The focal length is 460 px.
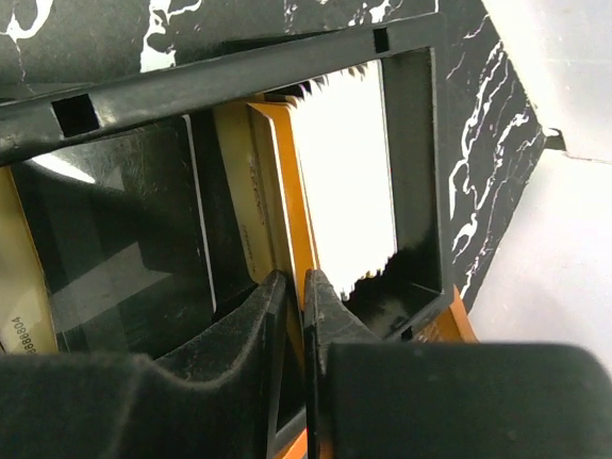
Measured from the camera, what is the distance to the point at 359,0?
0.229m

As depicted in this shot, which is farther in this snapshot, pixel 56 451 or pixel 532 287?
pixel 532 287

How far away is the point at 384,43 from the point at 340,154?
0.133 ft

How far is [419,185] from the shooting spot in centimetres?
18.7

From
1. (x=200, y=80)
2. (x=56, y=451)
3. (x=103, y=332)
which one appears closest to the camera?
(x=56, y=451)

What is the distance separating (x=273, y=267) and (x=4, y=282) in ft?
0.290

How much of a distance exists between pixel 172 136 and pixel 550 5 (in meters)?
0.278

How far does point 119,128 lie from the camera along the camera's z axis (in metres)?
0.094

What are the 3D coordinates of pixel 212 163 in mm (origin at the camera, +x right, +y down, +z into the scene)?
(-38, -27, 188)

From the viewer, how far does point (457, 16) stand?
28.4cm

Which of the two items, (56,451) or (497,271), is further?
(497,271)

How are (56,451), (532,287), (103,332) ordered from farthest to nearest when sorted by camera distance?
(532,287) > (103,332) > (56,451)

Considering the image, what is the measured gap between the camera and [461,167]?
12.97 inches

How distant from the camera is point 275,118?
14.6cm

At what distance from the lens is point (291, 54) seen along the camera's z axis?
0.119 metres

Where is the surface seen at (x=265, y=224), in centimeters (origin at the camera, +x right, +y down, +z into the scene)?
(-1.5, -0.2, 17.3)

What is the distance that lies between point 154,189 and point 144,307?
0.048 metres

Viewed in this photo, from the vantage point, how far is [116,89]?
92 mm

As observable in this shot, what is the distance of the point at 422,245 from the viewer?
19.7cm

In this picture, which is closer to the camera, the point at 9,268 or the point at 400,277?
the point at 9,268

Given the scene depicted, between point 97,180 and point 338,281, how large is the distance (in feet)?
0.312

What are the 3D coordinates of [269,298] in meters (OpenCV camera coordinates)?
(-0.009, 0.017, 0.115)

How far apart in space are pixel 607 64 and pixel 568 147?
12.3 cm
